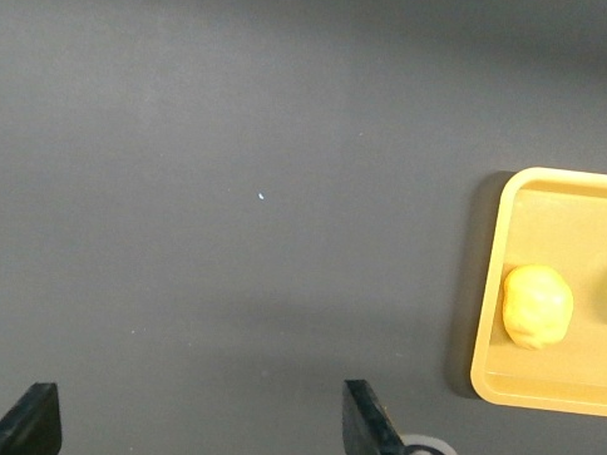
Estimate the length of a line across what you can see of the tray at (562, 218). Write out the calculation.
True span ≈ 26.5 cm
Opposite edges: (548, 409), (575, 171)
Apparent span = √((575 − 548)² + (409 − 171)²) = 240 px
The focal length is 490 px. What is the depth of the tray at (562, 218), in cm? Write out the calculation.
Distance from the camera = focal length × true span / apparent span = 490 × 26.5 / 240 = 54.1 cm
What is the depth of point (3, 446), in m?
0.115
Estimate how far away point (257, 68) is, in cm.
52.6
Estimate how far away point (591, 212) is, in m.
0.534
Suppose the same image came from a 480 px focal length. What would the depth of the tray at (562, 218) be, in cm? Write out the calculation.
Distance from the camera = focal length × true span / apparent span = 480 × 26.5 / 240 = 53.0 cm
